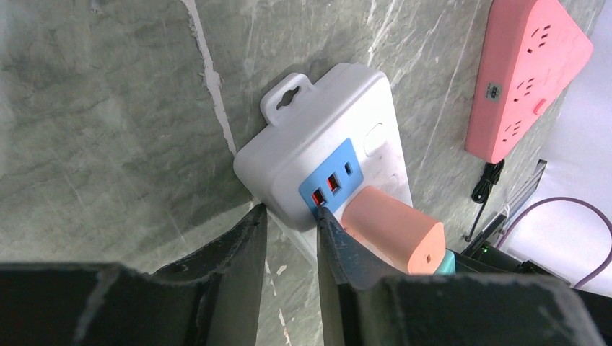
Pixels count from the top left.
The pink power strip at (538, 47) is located 24.0 cm from the end effector's fingertips.
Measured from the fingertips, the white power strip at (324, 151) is 3.5 cm away.
